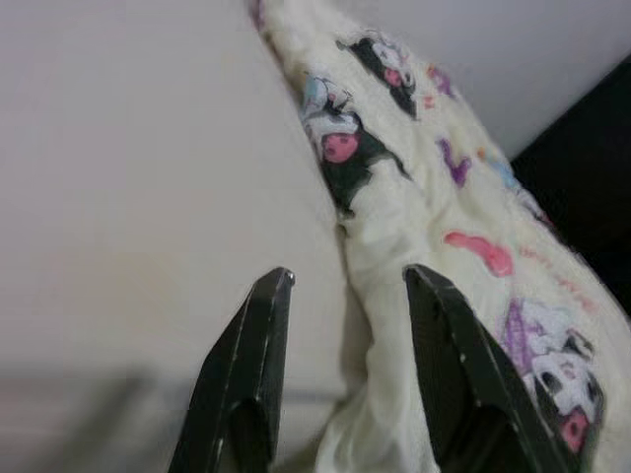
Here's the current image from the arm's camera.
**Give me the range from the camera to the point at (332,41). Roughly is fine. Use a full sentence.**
From the viewpoint of this photo, the point at (332,41) is 633 millimetres away.

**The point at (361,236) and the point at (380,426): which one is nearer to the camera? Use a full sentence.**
In the comparison between the point at (361,236) and the point at (380,426), the closer to the camera is the point at (380,426).

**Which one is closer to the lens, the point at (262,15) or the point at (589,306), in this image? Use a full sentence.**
Checking the point at (262,15) against the point at (589,306), the one with less depth is the point at (589,306).

